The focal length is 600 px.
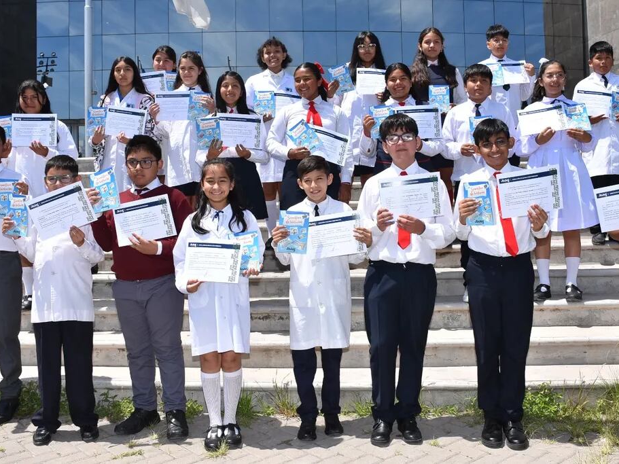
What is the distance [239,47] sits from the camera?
2349 cm

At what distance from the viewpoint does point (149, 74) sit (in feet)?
20.6

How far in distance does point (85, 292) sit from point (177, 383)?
36.6 inches

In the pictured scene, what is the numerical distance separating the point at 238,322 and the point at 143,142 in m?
1.49

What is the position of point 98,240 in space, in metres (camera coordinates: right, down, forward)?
(-1.52, 0.06, 4.42)

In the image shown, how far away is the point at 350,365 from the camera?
5269mm

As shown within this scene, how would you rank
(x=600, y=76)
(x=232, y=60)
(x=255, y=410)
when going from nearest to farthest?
(x=255, y=410) → (x=600, y=76) → (x=232, y=60)

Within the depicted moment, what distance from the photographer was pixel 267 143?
562cm

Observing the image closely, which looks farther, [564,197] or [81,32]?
[81,32]

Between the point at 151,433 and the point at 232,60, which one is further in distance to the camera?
the point at 232,60

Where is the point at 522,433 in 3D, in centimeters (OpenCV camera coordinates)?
(143, 135, 401)

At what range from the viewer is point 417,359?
4151 mm

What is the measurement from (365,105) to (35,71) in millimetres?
21683

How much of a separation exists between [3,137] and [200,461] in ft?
9.90

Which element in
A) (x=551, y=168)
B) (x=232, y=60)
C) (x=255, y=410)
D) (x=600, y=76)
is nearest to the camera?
(x=551, y=168)

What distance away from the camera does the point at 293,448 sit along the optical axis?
4.13 m

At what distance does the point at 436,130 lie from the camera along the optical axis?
5195 mm

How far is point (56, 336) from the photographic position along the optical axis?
4387 mm

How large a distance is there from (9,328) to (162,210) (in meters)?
1.66

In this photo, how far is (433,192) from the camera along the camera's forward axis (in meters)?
4.00

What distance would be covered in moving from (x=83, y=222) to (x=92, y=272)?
716 mm

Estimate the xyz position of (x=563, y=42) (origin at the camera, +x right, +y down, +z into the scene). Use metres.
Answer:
(10.24, -7.64, 24.00)
